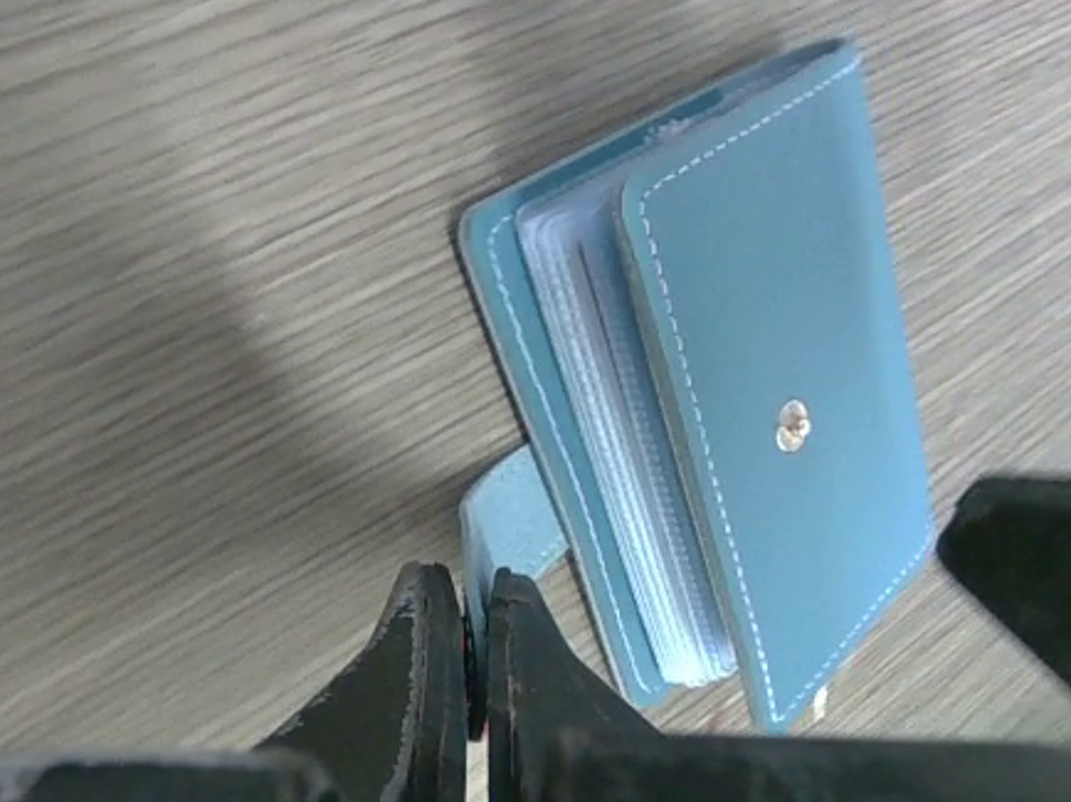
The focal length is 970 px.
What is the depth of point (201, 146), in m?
0.128
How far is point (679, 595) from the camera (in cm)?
17.3
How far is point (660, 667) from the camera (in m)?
0.186
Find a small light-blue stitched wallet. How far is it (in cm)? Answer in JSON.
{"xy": [684, 287], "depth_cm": 14.2}
